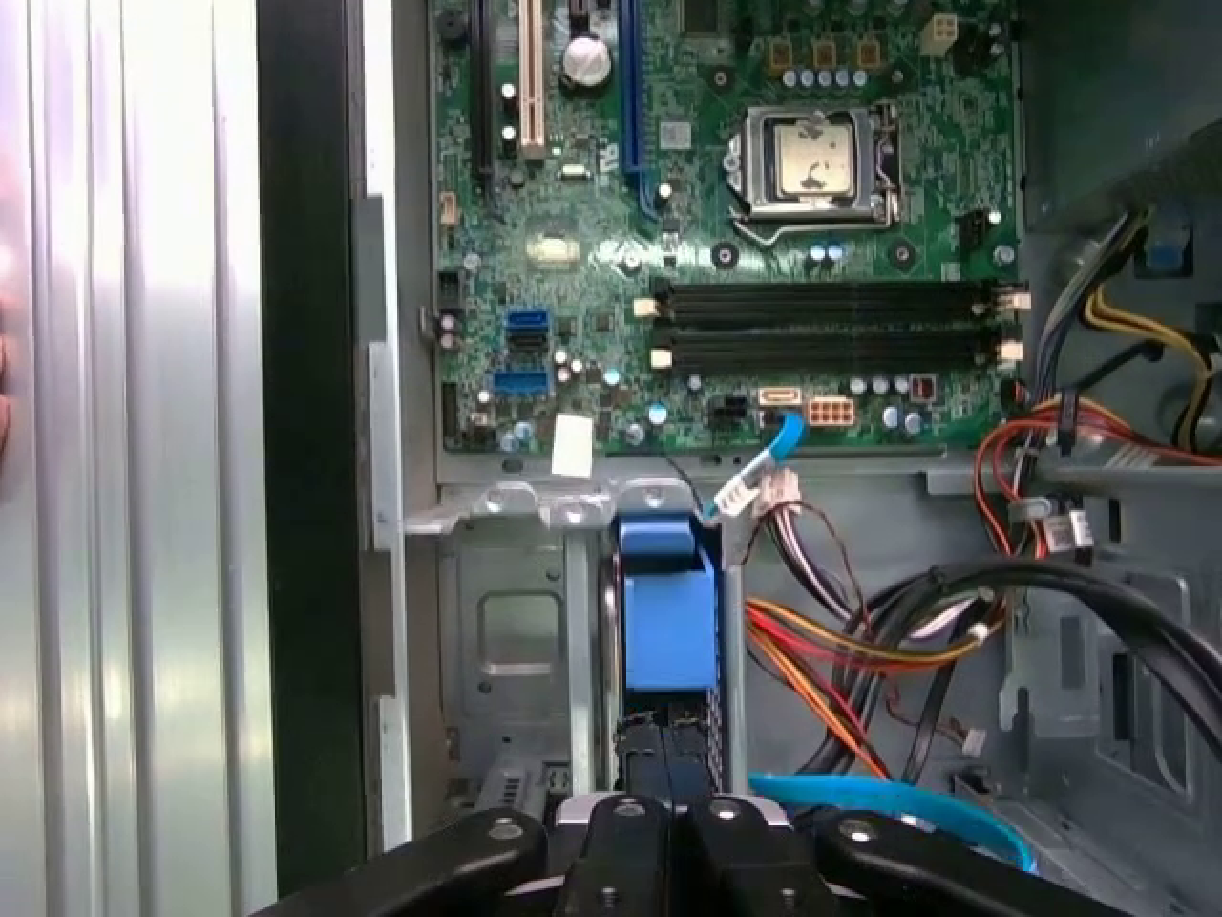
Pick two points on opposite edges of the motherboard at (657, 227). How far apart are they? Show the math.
Actual span ≈ 24.6 cm
Endpoints: (438, 227), (1018, 227)
Apparent span = 1018 − 438 = 580 px
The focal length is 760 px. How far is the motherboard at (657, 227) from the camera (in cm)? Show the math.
Distance = focal length × actual span / apparent span = 760 × 24.6 / 580 = 32.2 cm
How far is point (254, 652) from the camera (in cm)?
32.9
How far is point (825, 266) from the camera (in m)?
0.32
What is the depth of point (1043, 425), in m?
0.29
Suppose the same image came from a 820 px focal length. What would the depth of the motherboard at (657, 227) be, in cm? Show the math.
Distance = focal length × actual span / apparent span = 820 × 24.6 / 580 = 34.8 cm
